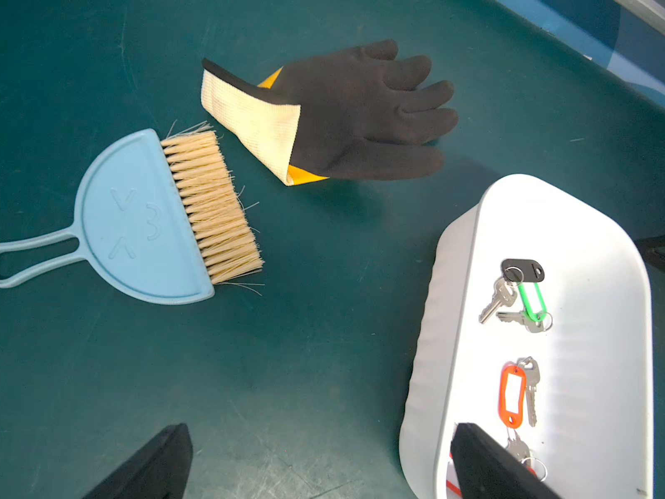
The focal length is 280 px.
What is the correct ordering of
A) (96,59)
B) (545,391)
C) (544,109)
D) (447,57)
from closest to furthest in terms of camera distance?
(96,59) < (545,391) < (447,57) < (544,109)

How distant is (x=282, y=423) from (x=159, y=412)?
0.078m

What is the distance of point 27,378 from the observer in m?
0.153

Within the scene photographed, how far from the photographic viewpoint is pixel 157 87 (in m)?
0.212

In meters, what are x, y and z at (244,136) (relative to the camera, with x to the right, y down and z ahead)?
(-0.066, -0.078, 0.210)

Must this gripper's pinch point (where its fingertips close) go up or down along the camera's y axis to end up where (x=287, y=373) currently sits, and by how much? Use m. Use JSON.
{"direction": "down", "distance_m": 0.027}

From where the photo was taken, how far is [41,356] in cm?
15.7

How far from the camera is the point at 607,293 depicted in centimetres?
23.3

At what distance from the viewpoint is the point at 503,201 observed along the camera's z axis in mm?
210

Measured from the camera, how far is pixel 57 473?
0.147m

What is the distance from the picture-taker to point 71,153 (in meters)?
0.186

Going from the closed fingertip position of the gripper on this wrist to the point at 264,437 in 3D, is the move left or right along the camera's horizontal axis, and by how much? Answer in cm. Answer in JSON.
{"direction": "left", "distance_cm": 4.2}

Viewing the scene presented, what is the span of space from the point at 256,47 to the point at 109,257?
19.5 centimetres

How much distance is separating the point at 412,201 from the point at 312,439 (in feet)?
0.641

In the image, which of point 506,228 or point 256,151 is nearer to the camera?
point 256,151

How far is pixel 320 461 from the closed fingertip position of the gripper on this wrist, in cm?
12.4

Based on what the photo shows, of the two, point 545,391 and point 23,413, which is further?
point 545,391

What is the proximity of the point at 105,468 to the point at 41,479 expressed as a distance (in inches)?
1.27

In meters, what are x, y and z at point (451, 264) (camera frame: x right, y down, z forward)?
(0.087, 0.011, 0.208)

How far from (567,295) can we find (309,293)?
23.5 centimetres

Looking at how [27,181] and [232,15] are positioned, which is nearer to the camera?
[27,181]

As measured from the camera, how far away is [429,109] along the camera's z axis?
0.255 metres

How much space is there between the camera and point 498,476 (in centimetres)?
6.7

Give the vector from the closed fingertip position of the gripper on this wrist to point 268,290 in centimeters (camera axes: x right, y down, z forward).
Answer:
(-4.4, -2.7, 10.9)

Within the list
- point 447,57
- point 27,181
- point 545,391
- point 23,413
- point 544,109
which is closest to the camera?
point 23,413

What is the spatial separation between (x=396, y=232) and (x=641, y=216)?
0.315m

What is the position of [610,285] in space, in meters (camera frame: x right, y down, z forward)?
(0.223, 0.027, 0.231)
